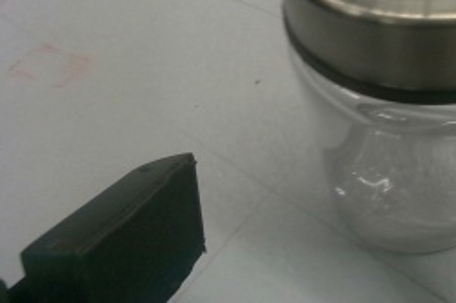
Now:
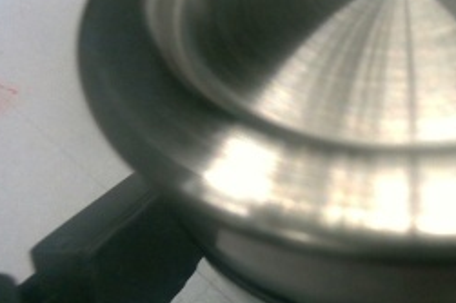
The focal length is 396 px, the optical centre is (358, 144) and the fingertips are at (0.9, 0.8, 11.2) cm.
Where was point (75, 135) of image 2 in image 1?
[149, 92]
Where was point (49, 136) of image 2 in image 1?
[125, 93]
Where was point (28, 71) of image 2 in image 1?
[95, 43]
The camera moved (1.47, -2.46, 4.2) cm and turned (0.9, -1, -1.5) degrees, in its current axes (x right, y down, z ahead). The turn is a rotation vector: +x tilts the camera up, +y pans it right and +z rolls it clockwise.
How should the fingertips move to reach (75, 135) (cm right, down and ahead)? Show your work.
In image 1: (149, 92)
Lens distortion: small
Without the rotation = (149, 92) rotated by (-0.9, 1, 1.5) degrees = (159, 93)
Shift in x = 159 - 75 = 84 px
Pixels from centre = 159 - 358 = -199 px
Depth = (focal length * move right - pixels from centre * move ahead) / shift = (396 * 1.47 - (-199) * 4.2) / 84 = (582.12 - (-835.8)) / 84 = 1417.92 / 84 = 16.9 cm
Right of the camera = (x - centre x) * depth / focal length = (75 - 358) * 16.9 / 396 = -12.1 cm
Down from the camera = (y - centre y) * depth / focal length = (135 - 144) * 16.9 / 396 = -0.4 cm
From the fingertips = (right, down, depth) - fingertips = (-12.1, -0.4, 16.9) - (0.9, 0.8, 11.2) = (-13.0, -1.2, 5.7) cm
Between the fingers? no
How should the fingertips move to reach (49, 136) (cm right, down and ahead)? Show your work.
In image 1: (125, 93)
Lens distortion: small
Without the rotation = (125, 93) rotated by (-0.9, 1, 1.5) degrees = (136, 94)
Shift in x = 136 - 49 = 87 px
Pixels from centre = 136 - 358 = -222 px
Depth = (focal length * move right - pixels from centre * move ahead) / shift = (396 * 1.47 - (-222) * 4.2) / 87 = (582.12 - (-932.4)) / 87 = 1514.52 / 87 = 17.4 cm
Right of the camera = (x - centre x) * depth / focal length = (49 - 358) * 17.4 / 396 = -13.6 cm
Down from the camera = (y - centre y) * depth / focal length = (136 - 144) * 17.4 / 396 = -0.4 cm
From the fingertips = (right, down, depth) - fingertips = (-13.6, -0.4, 17.4) - (0.9, 0.8, 11.2) = (-14.5, -1.2, 6.2) cm
Between the fingers? no
